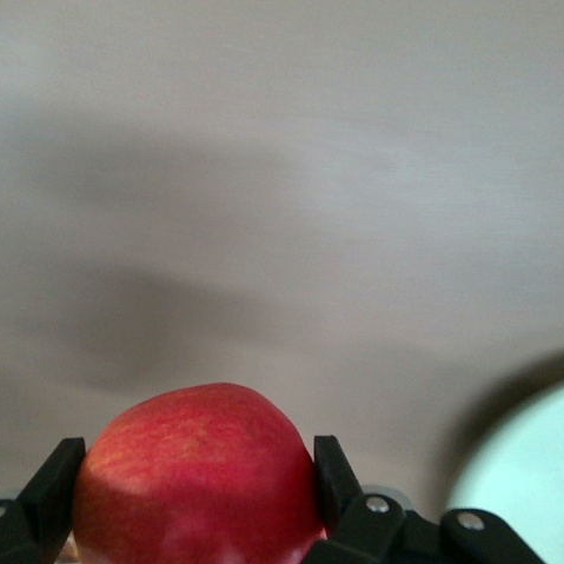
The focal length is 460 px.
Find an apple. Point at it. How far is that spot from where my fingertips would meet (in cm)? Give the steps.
Where the fingertips would meet: pixel (200, 450), depth ≈ 16.4 cm
Apple: pixel (197, 476), depth ≈ 12.5 cm
Ahead = object depth - fingertip depth = 12.5 - 16.4 = -3.9 cm
Right of the fingertips ≈ 0.2 cm
Down from the fingertips ≈ -0.7 cm
Distance = sqrt(ahead^2 + right^2 + down^2) = sqrt((-3.9)^2 + 0.2^2 + (-0.7)^2) = 4.0 cm
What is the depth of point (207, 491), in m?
0.124
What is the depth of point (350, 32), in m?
0.244
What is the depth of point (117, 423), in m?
0.147
